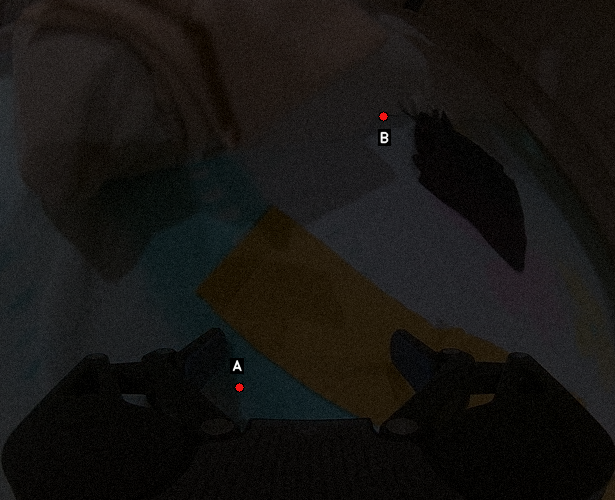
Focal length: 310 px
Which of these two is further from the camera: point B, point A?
point B
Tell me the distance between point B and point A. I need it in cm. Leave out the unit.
34.2
